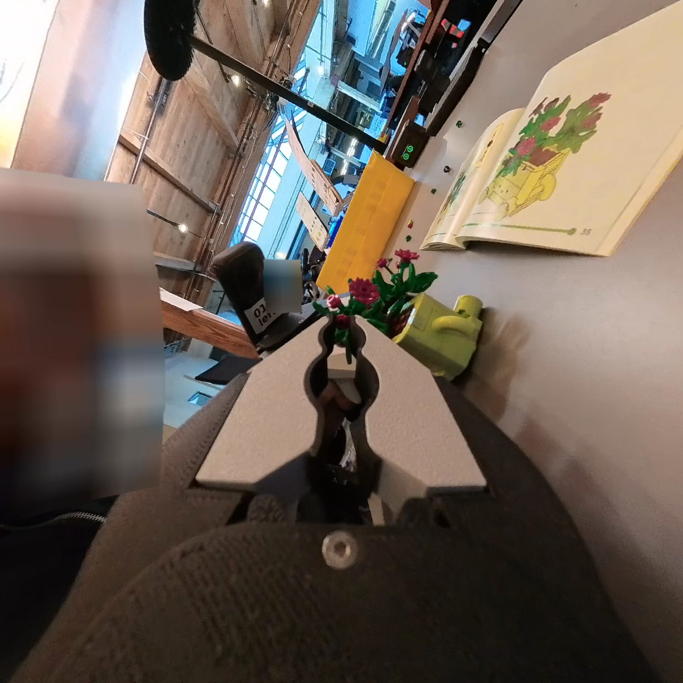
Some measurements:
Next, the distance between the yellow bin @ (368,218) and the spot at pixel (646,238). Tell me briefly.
Looks like 53.8 centimetres.

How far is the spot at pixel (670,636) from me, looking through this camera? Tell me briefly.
Approximately 6.4 centimetres.

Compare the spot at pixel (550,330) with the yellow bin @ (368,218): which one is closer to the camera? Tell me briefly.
The spot at pixel (550,330) is closer to the camera.

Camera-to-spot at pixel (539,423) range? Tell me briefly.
Maybe 11.5 centimetres.

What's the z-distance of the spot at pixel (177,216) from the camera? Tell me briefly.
Approximately 501.6 centimetres.

